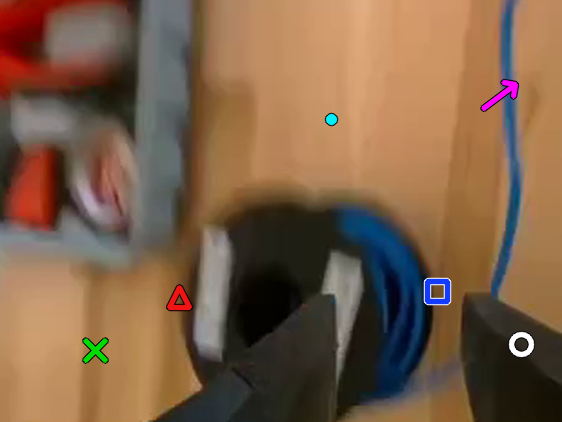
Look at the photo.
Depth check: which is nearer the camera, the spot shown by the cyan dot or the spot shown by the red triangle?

Looks like the spot shown by the cyan dot.

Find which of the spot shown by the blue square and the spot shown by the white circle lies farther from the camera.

The spot shown by the blue square lies farther out.

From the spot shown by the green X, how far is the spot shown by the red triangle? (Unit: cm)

Just about 5.4 cm.

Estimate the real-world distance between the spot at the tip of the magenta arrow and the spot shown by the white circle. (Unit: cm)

~9.8 cm

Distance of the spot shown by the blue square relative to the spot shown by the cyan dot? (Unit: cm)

~6.4 cm

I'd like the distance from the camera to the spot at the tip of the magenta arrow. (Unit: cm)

15.5 cm, roughly.

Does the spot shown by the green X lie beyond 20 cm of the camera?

yes

